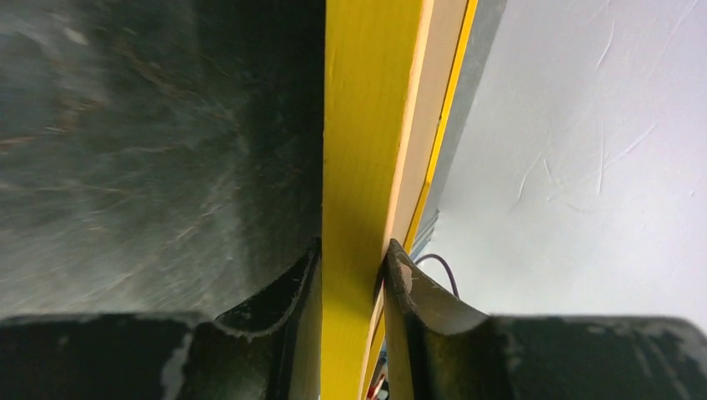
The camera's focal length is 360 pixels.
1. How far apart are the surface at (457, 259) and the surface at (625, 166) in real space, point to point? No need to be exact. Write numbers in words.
Thirty-five centimetres
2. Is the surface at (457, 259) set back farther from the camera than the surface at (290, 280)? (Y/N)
Y
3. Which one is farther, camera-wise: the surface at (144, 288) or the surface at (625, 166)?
The surface at (625, 166)
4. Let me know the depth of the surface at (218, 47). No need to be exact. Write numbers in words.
Fourteen centimetres
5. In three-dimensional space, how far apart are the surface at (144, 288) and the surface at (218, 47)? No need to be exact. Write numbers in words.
Ten centimetres
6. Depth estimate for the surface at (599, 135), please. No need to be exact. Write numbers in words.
Fifty-nine centimetres
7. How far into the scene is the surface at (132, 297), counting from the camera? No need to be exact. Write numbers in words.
Fifteen centimetres
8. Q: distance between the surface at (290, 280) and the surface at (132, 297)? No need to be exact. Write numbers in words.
Nine centimetres
